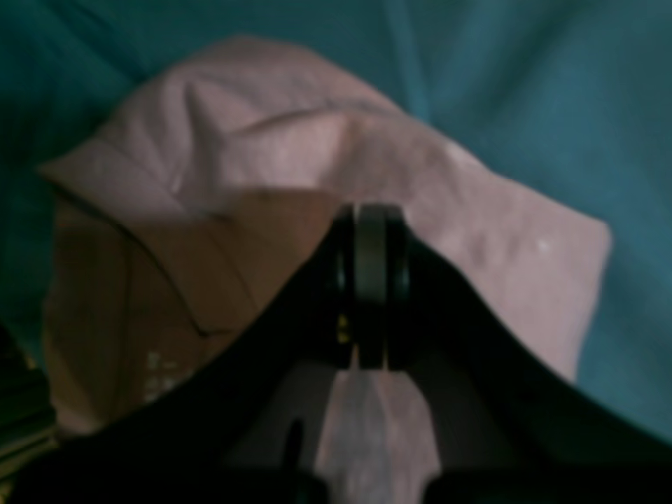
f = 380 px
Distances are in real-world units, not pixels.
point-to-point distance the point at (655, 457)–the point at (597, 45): 17.1 centimeters
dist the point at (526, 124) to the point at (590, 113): 2.6 centimeters
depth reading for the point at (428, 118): 17.2 centimeters
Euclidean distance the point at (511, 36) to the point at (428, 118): 5.0 centimeters
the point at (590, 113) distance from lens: 15.1 centimeters
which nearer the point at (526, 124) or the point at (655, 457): The point at (655, 457)
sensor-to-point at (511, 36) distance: 16.0 centimeters
